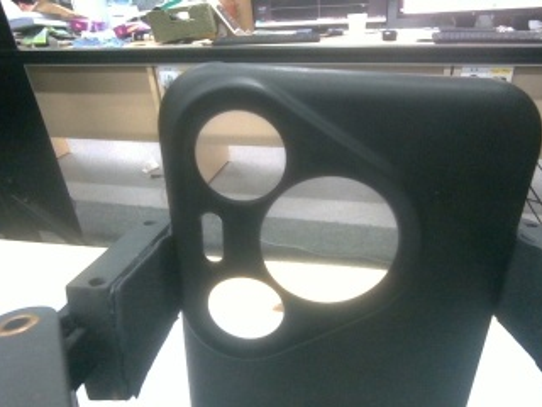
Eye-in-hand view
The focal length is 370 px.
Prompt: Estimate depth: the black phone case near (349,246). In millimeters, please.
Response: 1551 mm

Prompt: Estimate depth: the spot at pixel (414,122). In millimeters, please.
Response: 68 mm

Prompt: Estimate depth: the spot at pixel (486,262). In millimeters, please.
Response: 76 mm

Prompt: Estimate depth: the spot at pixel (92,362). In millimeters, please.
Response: 69 mm

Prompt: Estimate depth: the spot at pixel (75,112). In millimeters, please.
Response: 1772 mm

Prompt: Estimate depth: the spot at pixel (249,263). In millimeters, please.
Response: 81 mm

